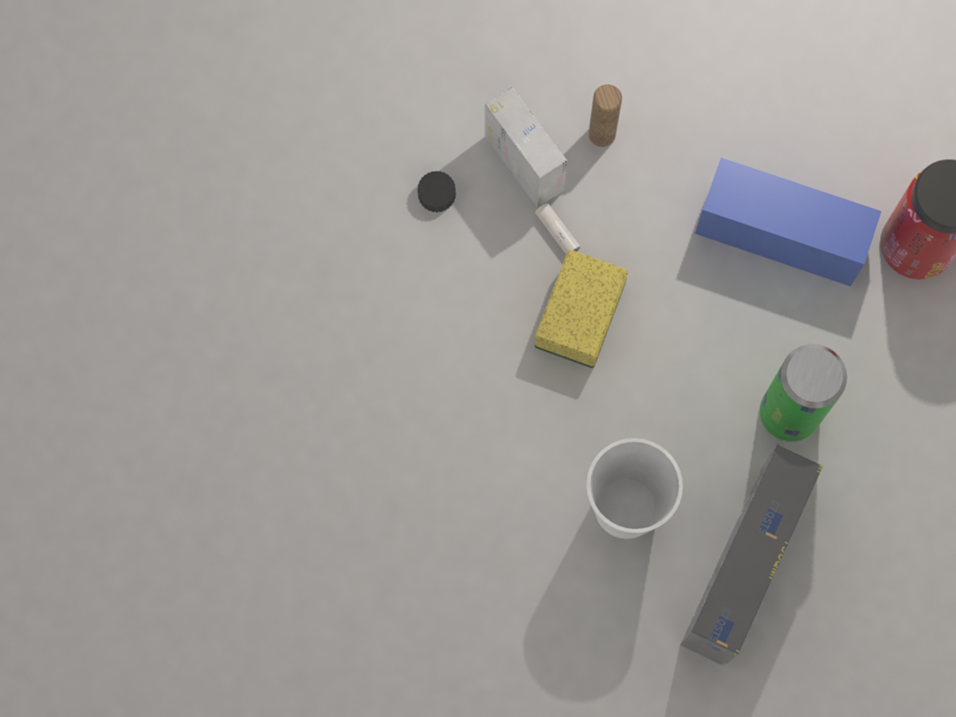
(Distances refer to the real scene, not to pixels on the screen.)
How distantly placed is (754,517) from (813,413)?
0.097 metres

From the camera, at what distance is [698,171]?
5.631ft

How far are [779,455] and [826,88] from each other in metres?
0.379

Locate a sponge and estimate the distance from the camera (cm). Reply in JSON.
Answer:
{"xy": [581, 308], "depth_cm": 164.8}

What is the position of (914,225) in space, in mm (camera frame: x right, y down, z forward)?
(361, -110, 1582)

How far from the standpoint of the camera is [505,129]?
5.403ft

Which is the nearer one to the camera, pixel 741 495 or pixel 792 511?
pixel 792 511

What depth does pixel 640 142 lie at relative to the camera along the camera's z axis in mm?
1724

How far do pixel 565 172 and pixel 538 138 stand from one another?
0.042 m

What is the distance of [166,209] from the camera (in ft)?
5.611

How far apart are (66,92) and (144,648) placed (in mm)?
512

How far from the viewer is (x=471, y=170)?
1718 mm

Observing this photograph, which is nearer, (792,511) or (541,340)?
(792,511)

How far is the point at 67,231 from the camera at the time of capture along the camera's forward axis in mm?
1706

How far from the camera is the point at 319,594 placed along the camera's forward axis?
1621 mm

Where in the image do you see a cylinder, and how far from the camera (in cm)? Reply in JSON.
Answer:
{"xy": [605, 115], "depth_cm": 164.9}

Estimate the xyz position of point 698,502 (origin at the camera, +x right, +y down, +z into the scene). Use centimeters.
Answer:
(18.9, 12.3, 163.9)

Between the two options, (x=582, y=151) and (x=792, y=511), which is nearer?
(x=792, y=511)

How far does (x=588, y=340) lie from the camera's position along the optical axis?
1.640 metres
